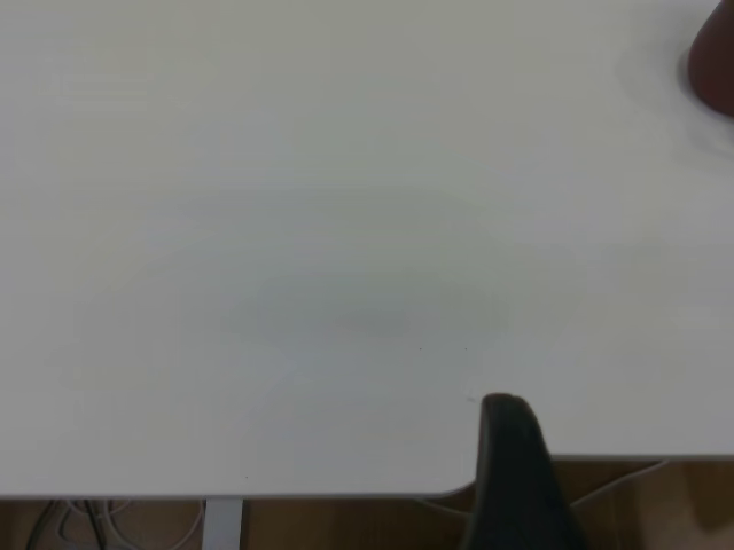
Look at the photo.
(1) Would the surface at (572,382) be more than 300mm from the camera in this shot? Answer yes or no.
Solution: Yes.
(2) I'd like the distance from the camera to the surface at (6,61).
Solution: Roughly 60.2cm.
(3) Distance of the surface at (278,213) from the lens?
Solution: About 54.3cm.
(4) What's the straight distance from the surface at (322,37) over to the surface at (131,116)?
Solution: 17.9cm
